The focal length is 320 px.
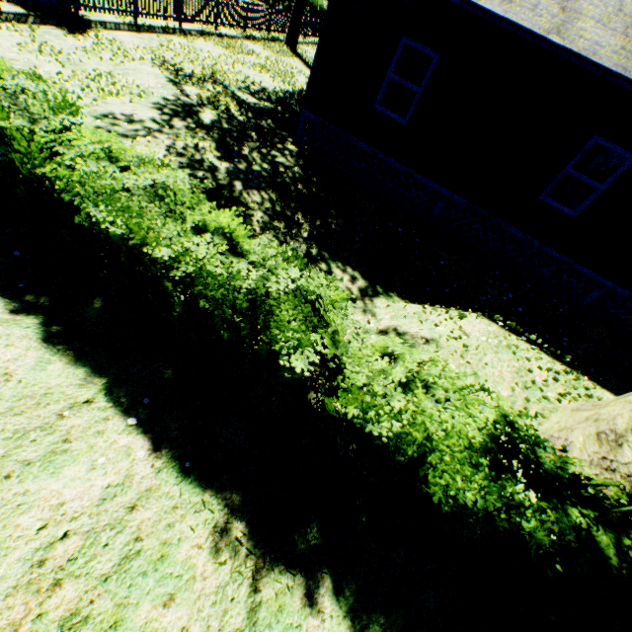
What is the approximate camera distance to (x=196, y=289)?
128 inches

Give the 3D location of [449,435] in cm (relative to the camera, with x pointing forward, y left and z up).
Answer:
(282, -119, -107)

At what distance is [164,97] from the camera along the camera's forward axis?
372 inches

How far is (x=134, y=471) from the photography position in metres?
3.29

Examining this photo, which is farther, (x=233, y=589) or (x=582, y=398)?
(x=582, y=398)

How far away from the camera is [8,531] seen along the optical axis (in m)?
2.43

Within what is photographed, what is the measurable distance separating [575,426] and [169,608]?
5449 mm

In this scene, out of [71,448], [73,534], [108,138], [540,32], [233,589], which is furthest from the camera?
[540,32]

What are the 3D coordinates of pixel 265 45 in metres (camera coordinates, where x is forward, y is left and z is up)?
(17.94, 2.89, 15.33)

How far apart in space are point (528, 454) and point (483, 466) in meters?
0.61

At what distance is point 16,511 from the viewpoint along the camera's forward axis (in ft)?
8.40

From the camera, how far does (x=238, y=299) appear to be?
10.6ft

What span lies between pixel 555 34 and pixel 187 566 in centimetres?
988

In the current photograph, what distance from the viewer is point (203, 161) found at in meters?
7.84

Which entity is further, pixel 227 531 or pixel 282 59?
pixel 282 59

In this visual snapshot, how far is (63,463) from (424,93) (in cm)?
1013

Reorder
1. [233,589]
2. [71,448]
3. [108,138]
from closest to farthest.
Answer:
[233,589] → [71,448] → [108,138]

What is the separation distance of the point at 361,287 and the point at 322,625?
5.15m

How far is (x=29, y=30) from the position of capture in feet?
30.9

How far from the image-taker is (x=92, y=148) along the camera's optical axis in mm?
3863

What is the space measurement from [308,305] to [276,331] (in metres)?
0.61

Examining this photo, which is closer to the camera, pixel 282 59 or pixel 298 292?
pixel 298 292

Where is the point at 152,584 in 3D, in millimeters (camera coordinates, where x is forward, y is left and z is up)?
(2689, 1391, -2282)
